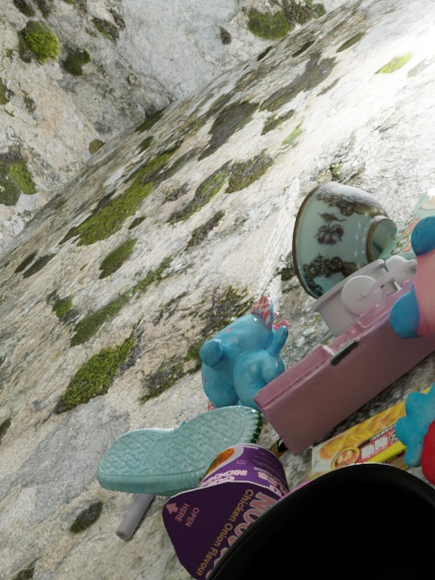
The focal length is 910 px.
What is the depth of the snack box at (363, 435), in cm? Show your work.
Opposite edges: (311, 458), (405, 446)
Real size: about 9.6 cm
Size in the image = sqrt((405 - 311)^2 + (458 - 446)^2) = 95 px
Distance from the camera = focal length * real size / size in the image = 910 * 9.6 / 95 = 92.0 cm
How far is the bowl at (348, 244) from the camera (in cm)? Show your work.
Opposite edges: (300, 284), (395, 222)
Real size: about 14.9 cm
Size in the image = sqrt((395 - 300)^2 + (284 - 222)^2) = 113 px
Distance from the camera = focal length * real size / size in the image = 910 * 14.9 / 113 = 120.0 cm
